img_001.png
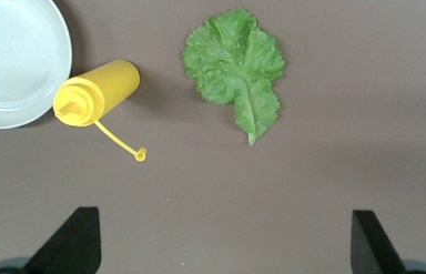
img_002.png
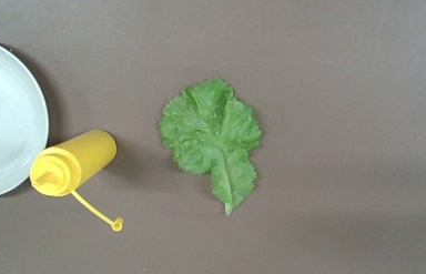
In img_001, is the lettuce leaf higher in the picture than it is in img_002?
yes
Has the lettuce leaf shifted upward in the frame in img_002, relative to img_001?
no
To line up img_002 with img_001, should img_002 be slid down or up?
up
